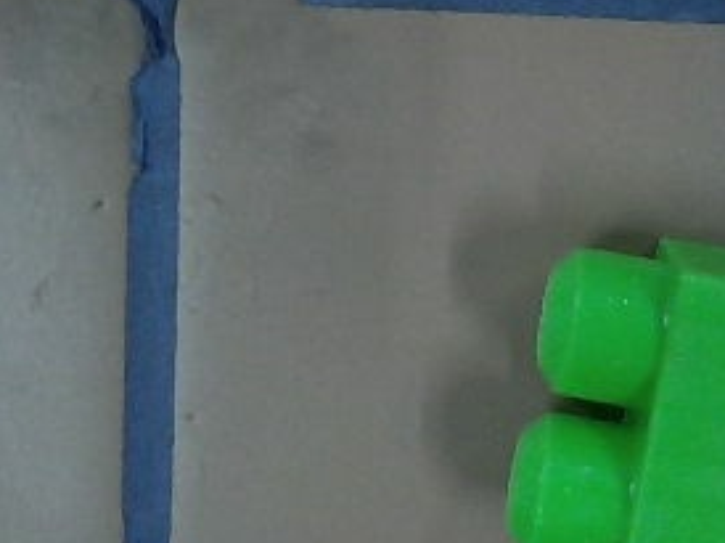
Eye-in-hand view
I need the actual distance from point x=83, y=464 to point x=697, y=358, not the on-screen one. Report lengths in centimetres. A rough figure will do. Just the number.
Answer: 12
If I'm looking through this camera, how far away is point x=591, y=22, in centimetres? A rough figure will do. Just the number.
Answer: 22
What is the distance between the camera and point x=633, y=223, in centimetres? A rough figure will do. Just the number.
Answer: 23
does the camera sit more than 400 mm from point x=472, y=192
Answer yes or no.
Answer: no
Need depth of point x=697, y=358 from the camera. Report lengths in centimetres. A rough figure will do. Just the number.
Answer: 20
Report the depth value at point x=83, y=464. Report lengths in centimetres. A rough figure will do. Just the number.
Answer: 25
